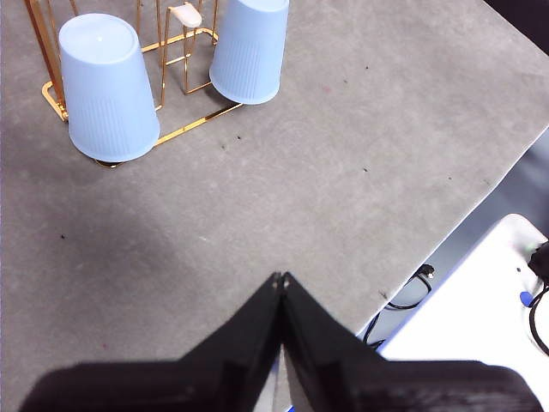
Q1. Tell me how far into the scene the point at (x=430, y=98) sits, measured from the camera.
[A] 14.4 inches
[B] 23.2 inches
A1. B

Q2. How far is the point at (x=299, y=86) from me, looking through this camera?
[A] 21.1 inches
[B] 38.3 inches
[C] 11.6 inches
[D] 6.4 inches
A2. A

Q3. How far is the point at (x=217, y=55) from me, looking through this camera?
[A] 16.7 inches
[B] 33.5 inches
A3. A

